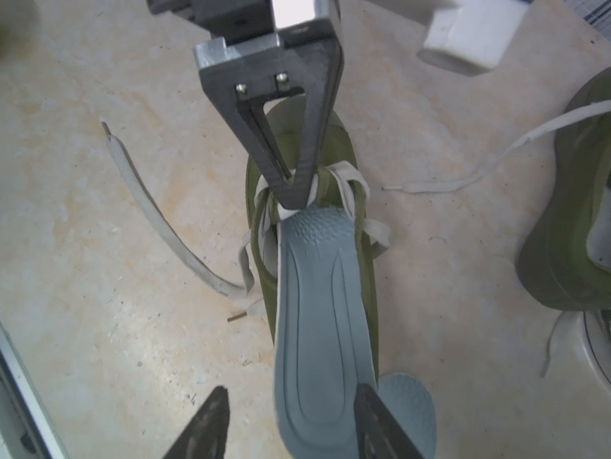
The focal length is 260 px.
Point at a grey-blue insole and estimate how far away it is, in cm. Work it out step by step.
Position in the image: (322, 333)
Edge pixels: (276, 331), (368, 331)
Apparent span = 368 - 276 = 92 px
Actual span ≈ 5.6 cm
Depth = focal length * actual span / apparent span = 260 * 5.6 / 92 = 15.8 cm
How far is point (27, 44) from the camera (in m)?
0.276
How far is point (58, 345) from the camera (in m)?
0.214
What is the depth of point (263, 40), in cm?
11.3
